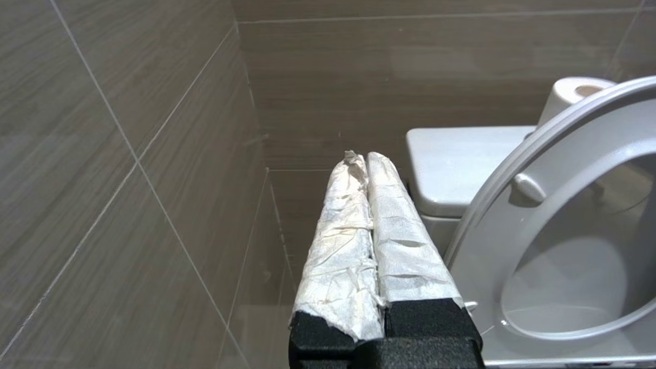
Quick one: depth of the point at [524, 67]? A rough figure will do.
63 cm
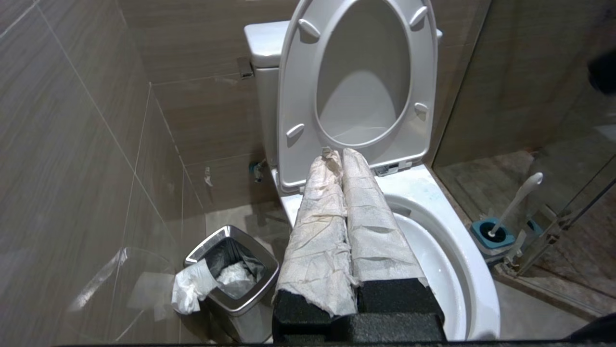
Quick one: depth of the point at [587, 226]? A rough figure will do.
117 cm
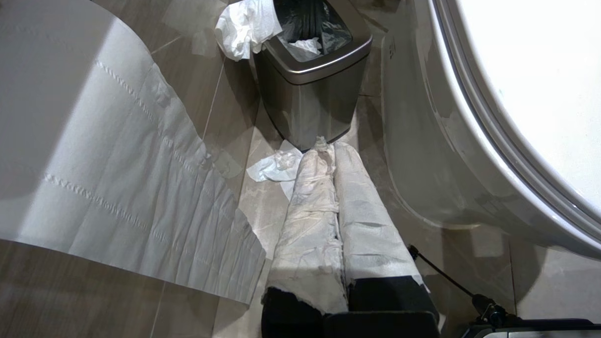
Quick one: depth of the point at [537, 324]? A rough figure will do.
42 cm
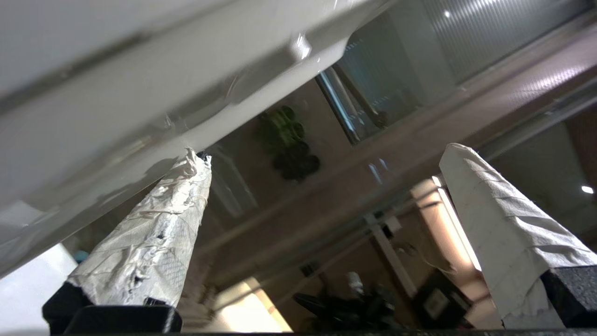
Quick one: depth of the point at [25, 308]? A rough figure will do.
35 cm
